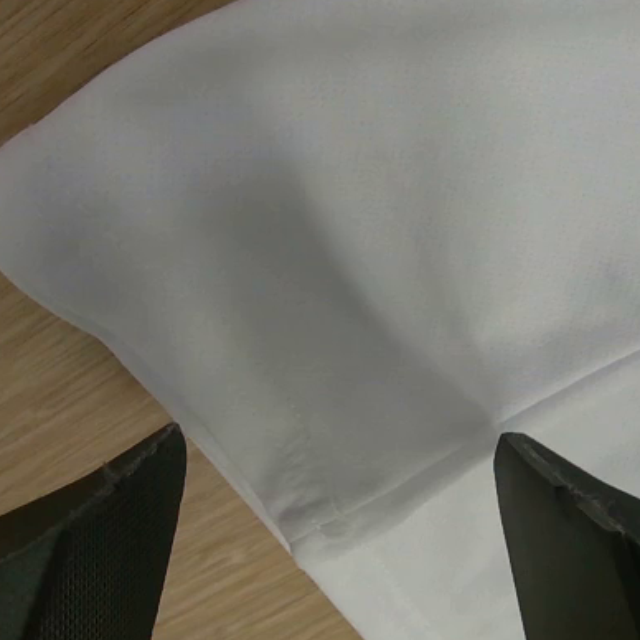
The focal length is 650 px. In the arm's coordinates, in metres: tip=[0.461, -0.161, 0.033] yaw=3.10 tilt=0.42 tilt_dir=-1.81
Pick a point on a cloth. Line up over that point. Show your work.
Cloth: pixel (388, 216)
Where the gripper would land: (339, 402)
Gap right in the picture ≈ 0.011 m
Gap up in the picture ≈ 0.047 m
Picture right, in the arm's axes = (cos(yaw), sin(yaw)) = (cos(3.10), sin(3.10)) = (-0.999, 0.042)
Picture up, in the arm's axes = (-sin(yaw), cos(yaw)) = (-0.042, -0.999)
Move = gap right × picture right + gap up × picture up = 0.011 × (-0.999, 0.042) + 0.047 × (-0.042, -0.999) = (-0.013, -0.046) m
Target = tip + move = (0.461, -0.161) + (-0.013, -0.046) = (0.448, -0.207) m
Length of the move = √((-0.013)² + (-0.046)²) = 0.048 m
Lined up already (within 0.02 m)? 0.048 ≥ 0.02, so no
